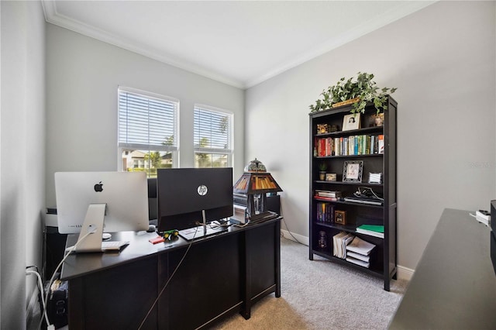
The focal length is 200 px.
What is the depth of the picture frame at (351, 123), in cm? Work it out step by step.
Edges: (342, 122), (360, 122)
True size ~ 21.3 cm
Size in pixels = 360 - 342 = 18 px
Distance = focal length * true size / size in pixels = 200 * 21.3 / 18 = 236.7 cm
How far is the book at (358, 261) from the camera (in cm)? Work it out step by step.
Edges: (345, 258), (369, 265)
True size ~ 28.9 cm
Size in pixels = sqrt((369 - 345)**2 + (265 - 258)**2) = 25 px
Distance = focal length * true size / size in pixels = 200 * 28.9 / 25 = 231.2 cm
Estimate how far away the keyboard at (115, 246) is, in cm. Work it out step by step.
Edges: (101, 246), (129, 244)
True size ~ 17.3 cm
Size in pixels = sqrt((129 - 101)**2 + (246 - 244)**2) = 28 px
Distance = focal length * true size / size in pixels = 200 * 17.3 / 28 = 123.6 cm
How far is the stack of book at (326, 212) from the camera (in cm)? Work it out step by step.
Edges: (325, 202), (325, 222)
True size ~ 27.0 cm
Size in pixels = 222 - 202 = 20 px
Distance = focal length * true size / size in pixels = 200 * 27.0 / 20 = 270.0 cm
